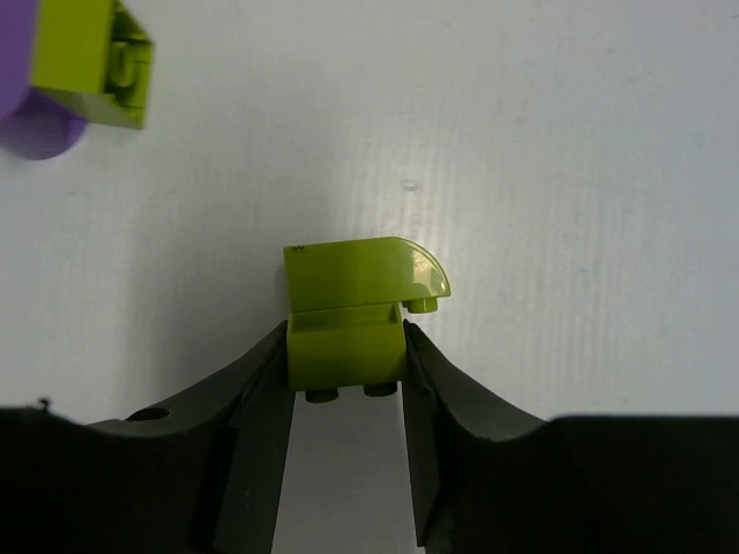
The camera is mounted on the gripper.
Kindly provide the distance between the surface at (609, 458) and the surface at (94, 226). Give it in m. 0.173 metres
Which is nearest the camera out of the surface at (696, 306) and the surface at (609, 458)? the surface at (609, 458)
What is the depth value of the surface at (127, 229)? Give it in m. 0.159 metres
